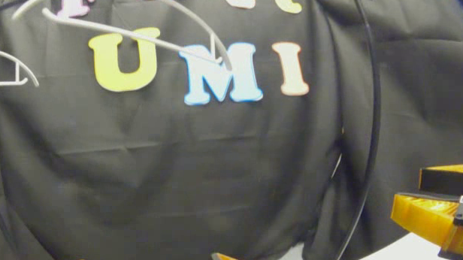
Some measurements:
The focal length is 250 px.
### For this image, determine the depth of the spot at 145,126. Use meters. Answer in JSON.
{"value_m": 0.91}

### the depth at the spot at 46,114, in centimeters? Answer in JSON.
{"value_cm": 77}

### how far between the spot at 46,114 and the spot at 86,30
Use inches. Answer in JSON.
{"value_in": 18}

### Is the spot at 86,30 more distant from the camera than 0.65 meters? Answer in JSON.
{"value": true}

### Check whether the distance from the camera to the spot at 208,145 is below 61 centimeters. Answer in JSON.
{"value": false}

